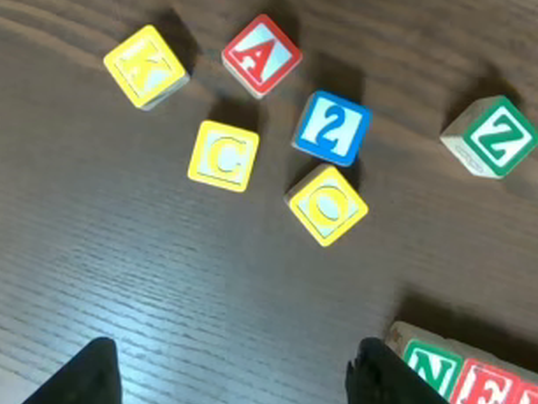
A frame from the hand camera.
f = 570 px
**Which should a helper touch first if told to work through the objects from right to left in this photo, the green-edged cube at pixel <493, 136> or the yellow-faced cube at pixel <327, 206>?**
The green-edged cube.

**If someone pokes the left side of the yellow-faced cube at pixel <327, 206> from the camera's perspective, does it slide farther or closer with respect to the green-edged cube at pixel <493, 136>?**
Closer.

